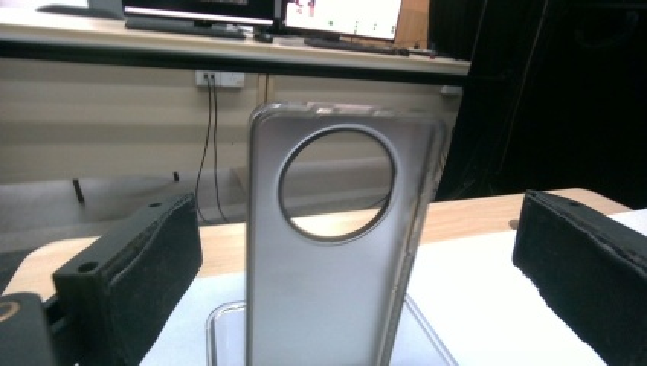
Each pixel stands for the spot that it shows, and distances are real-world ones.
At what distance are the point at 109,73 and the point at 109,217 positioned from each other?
0.716 metres

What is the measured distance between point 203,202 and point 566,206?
1423 mm

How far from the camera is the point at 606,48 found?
1.175 metres

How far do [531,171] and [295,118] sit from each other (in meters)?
1.650

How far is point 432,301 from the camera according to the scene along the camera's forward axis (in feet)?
0.884

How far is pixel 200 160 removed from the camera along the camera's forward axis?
130.5cm

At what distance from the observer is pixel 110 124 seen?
1118mm

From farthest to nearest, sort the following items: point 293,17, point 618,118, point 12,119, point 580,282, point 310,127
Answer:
point 293,17 > point 618,118 > point 12,119 > point 310,127 > point 580,282

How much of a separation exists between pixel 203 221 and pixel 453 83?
1090 millimetres

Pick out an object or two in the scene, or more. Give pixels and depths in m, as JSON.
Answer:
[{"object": "case", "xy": [328, 290], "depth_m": 0.156}]

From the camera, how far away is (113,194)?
163.8 centimetres

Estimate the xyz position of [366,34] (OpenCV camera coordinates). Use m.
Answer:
(0.223, -0.771, 1.708)

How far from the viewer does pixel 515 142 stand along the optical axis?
138.1cm

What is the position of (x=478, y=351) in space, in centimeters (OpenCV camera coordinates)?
(10.9, 11.9, 23.1)

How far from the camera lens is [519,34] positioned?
121.1cm

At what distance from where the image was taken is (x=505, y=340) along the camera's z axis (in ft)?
0.796

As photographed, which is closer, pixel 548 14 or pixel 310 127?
pixel 310 127
